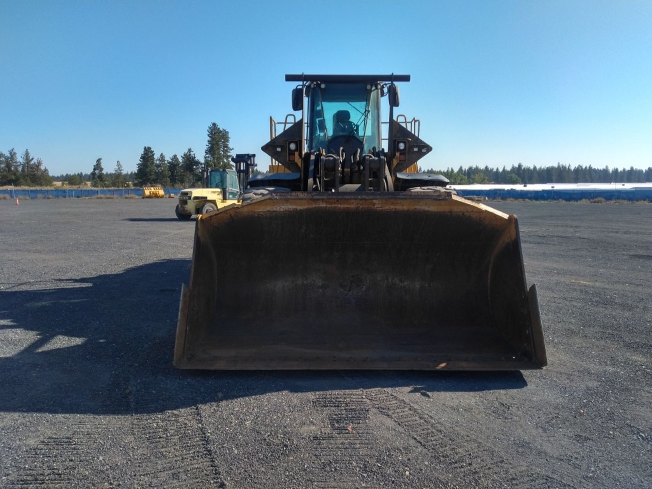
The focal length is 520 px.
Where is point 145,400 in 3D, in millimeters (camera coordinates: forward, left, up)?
(3723, 1297, -1123)

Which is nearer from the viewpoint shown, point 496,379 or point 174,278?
point 496,379

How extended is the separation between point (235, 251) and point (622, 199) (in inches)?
2010

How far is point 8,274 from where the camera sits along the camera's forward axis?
29.7ft

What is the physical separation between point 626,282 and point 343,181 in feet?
18.4

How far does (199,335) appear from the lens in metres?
4.45

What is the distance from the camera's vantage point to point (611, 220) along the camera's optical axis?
80.8 ft

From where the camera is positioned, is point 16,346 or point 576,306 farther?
point 576,306

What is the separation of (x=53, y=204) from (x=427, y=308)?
1776 inches

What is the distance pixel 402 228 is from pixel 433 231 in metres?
0.29

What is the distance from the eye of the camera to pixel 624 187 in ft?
206

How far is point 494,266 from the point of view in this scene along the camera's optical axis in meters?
4.87

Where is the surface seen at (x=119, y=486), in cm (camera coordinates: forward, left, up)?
(269, 107, -126)

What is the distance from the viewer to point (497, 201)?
165ft

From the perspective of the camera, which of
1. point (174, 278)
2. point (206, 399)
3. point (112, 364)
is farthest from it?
point (174, 278)

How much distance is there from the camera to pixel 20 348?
192 inches

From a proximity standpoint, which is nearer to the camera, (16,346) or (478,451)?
(478,451)

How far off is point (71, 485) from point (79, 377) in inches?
63.8

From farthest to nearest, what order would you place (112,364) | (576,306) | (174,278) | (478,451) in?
(174,278) > (576,306) > (112,364) > (478,451)

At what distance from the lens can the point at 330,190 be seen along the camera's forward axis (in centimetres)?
562

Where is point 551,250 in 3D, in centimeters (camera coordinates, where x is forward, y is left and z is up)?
(1298, -567, -16)

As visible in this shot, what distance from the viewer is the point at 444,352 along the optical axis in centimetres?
436

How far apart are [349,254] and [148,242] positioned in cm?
1080
